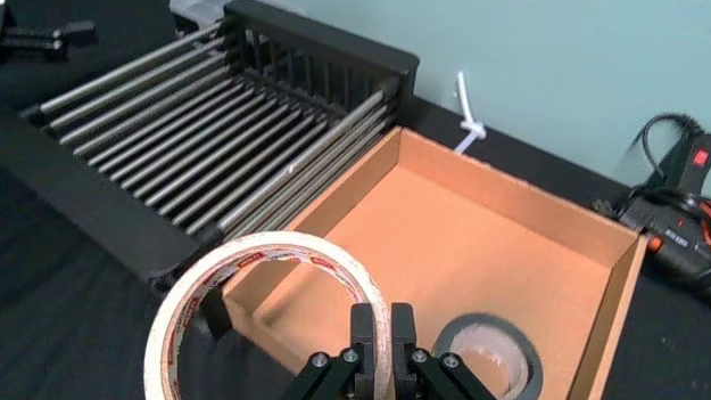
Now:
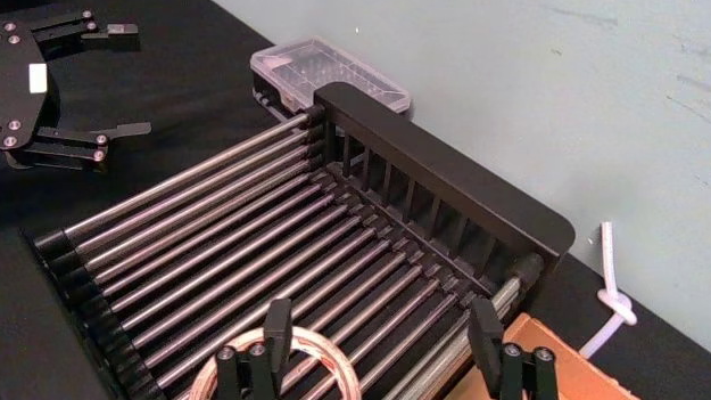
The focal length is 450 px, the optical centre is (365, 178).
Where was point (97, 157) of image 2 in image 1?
[56, 46]
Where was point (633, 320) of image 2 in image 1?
[483, 136]
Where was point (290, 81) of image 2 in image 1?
[206, 13]
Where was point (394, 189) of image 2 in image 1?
[300, 76]
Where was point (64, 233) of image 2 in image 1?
[40, 108]
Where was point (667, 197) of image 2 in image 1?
[488, 38]
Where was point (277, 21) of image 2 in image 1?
out of view
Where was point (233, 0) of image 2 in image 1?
out of view
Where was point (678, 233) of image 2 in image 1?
[501, 63]
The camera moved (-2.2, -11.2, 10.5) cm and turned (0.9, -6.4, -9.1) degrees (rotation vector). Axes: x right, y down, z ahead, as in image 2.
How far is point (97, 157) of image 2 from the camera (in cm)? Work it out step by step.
In image 1: (56, 46)
Lens distortion: small
Without the rotation = (56, 46) rotated by (-0.9, 6.4, 9.1) degrees = (148, 22)
Parallax in y = 22 - 157 = -135 px
Pixels from centre = 22 - 178 = -156 px
Depth = (focal length * move down - pixels from centre * move ahead) / parallax = (450 * (-11.2) - (-156) * 10.5) / (-135) = (-5040 - (-1638)) / (-135) = -3402 / (-135) = 25.2 cm
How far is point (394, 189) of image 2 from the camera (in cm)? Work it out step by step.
In image 1: (300, 76)
Lens distortion: small
Without the rotation = (300, 76) rotated by (-0.9, 6.4, 9.1) degrees = (367, 79)
Parallax in y = 79 - 189 = -110 px
Pixels from centre = 79 - 178 = -99 px
Depth = (focal length * move down - pixels from centre * move ahead) / parallax = (450 * (-11.2) - (-99) * 10.5) / (-110) = (-5040 - (-1039.5)) / (-110) = -4000.5 / (-110) = 36.4 cm
